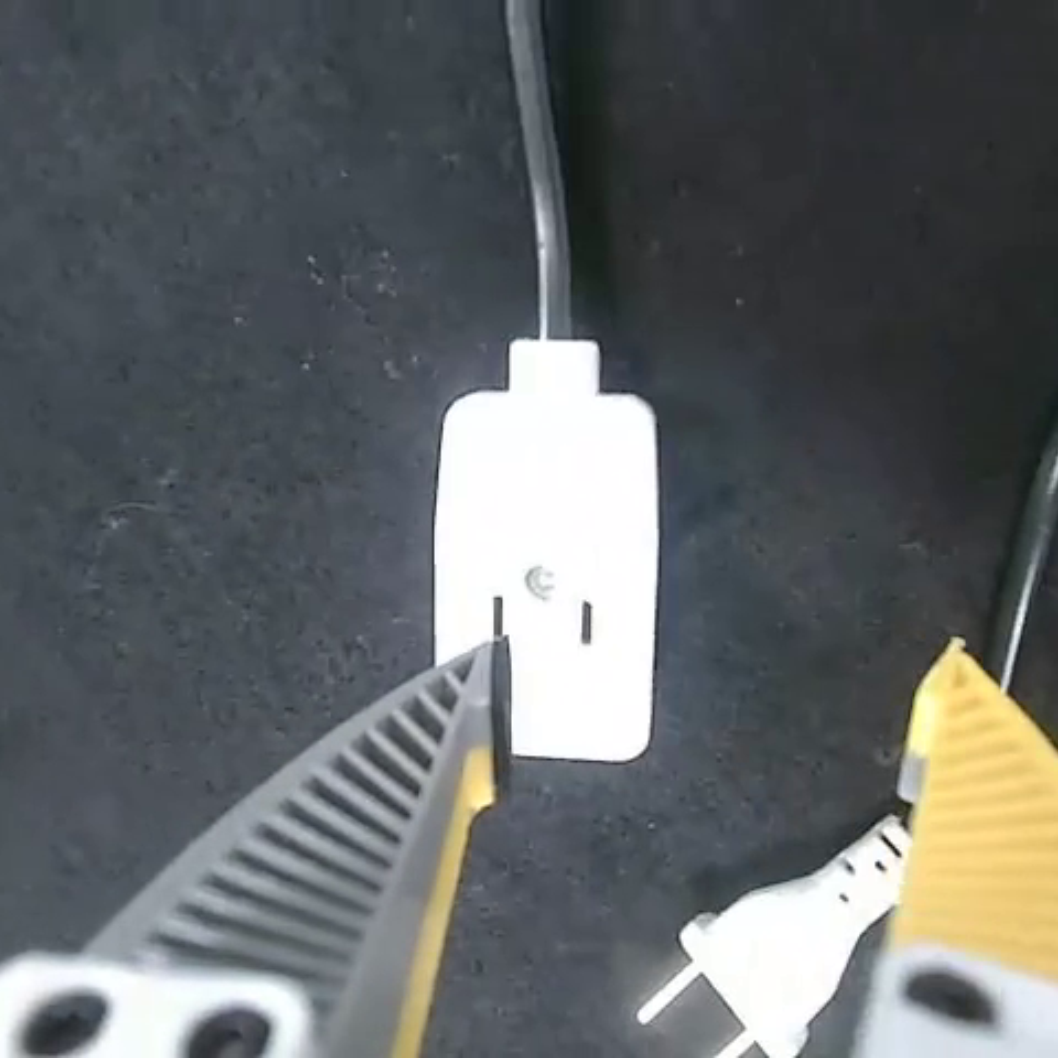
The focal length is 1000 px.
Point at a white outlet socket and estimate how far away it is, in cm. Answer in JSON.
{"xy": [545, 563], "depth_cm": 13.0}
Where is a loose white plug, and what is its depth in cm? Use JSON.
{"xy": [787, 959], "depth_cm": 15.3}
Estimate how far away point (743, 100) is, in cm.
13.0
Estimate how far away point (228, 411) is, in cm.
15.1
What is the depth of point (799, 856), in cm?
16.1
